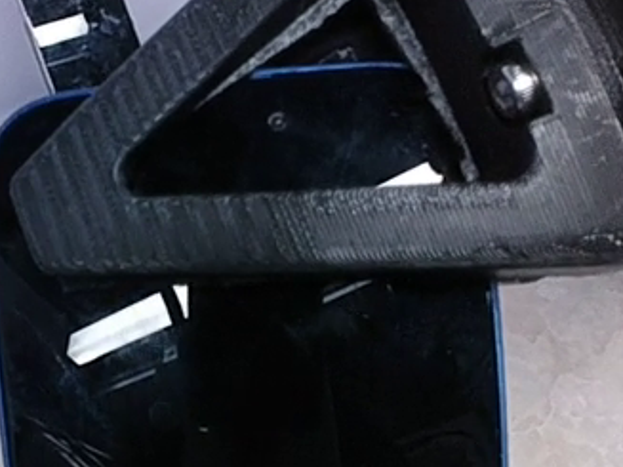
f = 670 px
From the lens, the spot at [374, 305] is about nine centimetres away.
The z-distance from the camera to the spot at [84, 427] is eight centimetres.
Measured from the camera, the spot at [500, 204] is seven centimetres away.
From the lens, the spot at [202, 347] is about nine centimetres away.
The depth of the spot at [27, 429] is eight centimetres.
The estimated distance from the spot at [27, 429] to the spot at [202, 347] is three centimetres.
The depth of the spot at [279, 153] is nine centimetres.
